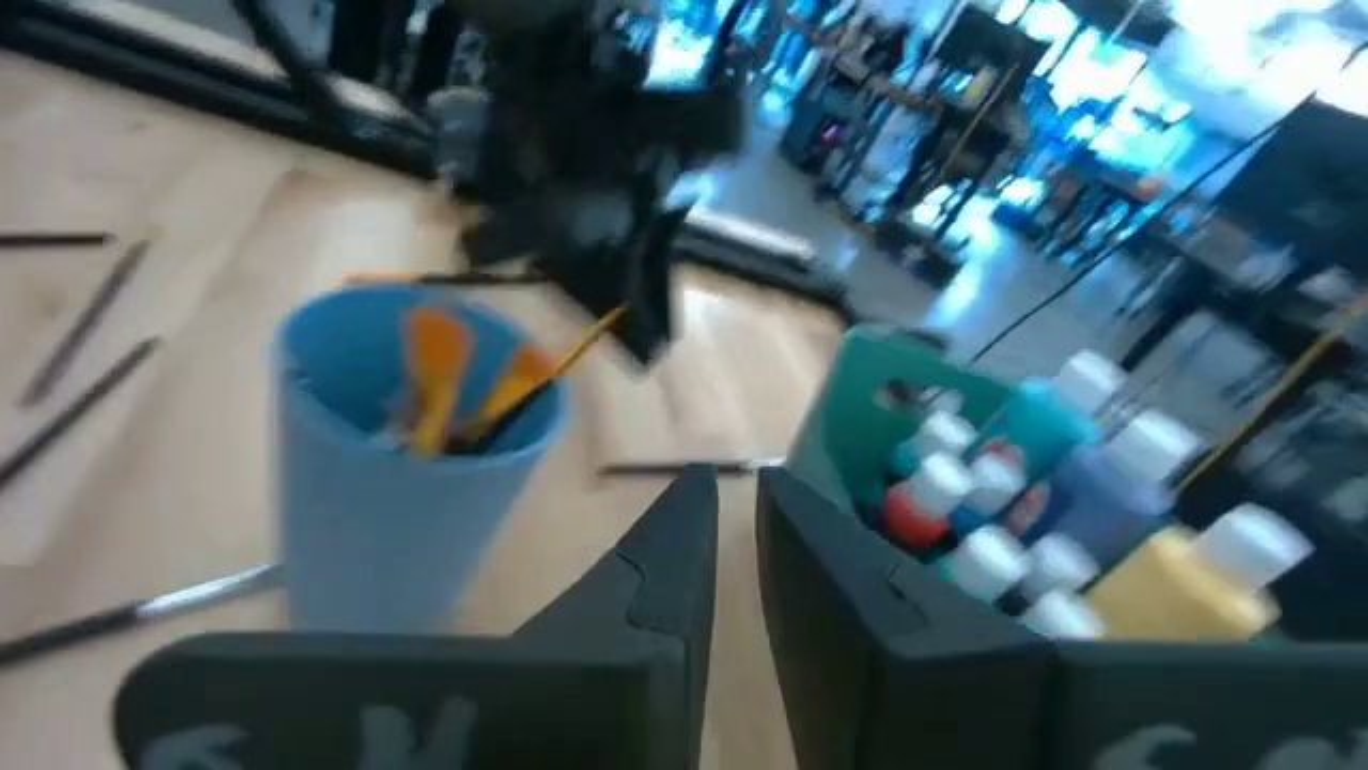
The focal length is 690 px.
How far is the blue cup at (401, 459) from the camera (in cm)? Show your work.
Real size: about 7.4 cm
Edge pixels: (278, 459), (539, 459)
Size in pixels = 539 - 278 = 261 px
Distance from the camera = focal length * real size / size in pixels = 690 * 7.4 / 261 = 19.6 cm
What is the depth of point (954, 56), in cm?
443.0
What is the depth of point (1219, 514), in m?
2.024
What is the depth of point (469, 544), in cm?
22.0
